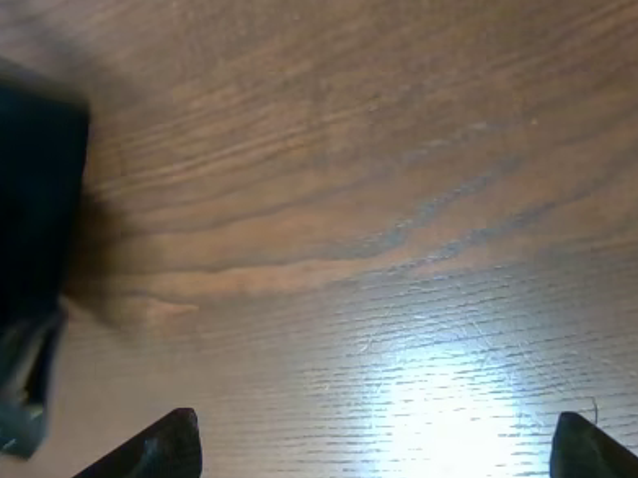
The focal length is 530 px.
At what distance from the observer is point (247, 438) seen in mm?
335

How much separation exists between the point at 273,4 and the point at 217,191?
4.17 inches

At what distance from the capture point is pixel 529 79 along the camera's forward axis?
0.23 metres

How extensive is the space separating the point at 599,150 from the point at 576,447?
0.18m

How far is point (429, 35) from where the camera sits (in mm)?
246

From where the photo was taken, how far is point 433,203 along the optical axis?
0.26 metres

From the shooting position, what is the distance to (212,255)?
0.32 meters

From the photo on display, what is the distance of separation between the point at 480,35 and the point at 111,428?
352 mm

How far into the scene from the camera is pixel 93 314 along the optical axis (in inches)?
14.92

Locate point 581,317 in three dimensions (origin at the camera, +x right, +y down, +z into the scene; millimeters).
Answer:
(122, 36, 233)

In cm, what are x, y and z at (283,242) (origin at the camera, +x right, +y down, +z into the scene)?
(-1.9, 0.2, 30.1)

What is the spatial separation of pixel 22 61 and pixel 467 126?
11.67 inches

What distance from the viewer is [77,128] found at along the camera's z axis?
1.164 feet

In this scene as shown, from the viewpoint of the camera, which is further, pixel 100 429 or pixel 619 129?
pixel 100 429

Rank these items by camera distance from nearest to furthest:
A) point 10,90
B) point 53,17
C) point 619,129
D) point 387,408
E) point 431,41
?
point 619,129 < point 431,41 < point 387,408 < point 53,17 < point 10,90

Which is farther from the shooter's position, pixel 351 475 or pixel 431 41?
pixel 351 475

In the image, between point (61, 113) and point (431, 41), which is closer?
point (431, 41)

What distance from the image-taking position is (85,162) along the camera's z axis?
359 mm

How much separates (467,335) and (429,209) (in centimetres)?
6.6

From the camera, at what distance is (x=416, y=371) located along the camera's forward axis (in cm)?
27.5

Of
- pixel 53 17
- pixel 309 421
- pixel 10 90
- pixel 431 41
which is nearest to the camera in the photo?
pixel 431 41

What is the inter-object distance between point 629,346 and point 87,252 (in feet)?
1.09

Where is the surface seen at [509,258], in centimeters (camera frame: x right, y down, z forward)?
(9.1, 0.9, 24.4)
